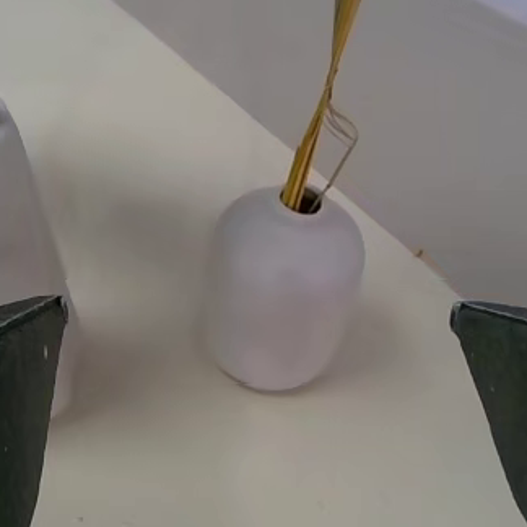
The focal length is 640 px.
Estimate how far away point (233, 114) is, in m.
0.514
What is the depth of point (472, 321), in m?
0.099
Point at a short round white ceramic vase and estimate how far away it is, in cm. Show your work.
Location: (287, 269)
Opposite edges: (208, 276), (351, 307)
Apparent size = sqrt((351 - 208)^2 + (307 - 276)^2) = 146 px
True size: about 6.6 cm
Distance = focal length * true size / apparent size = 640 * 6.6 / 146 = 28.9 cm
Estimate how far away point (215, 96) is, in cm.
53.1
